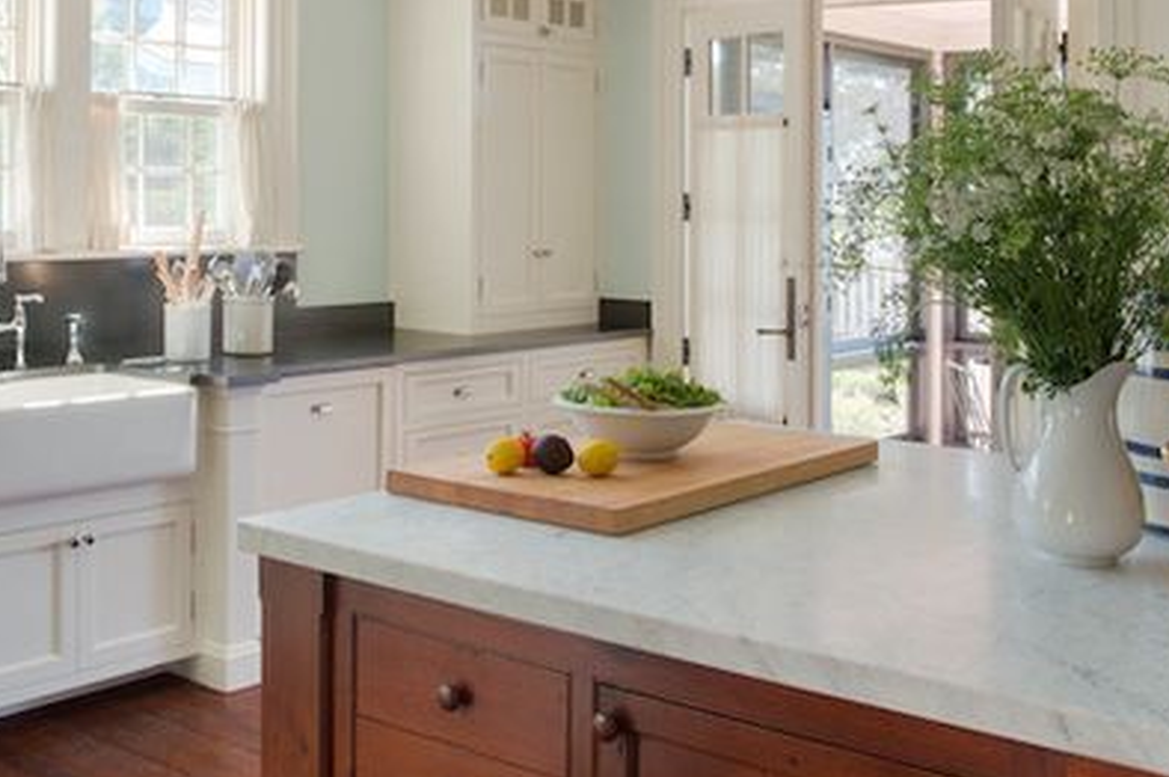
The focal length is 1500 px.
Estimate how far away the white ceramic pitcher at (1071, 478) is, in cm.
196.5
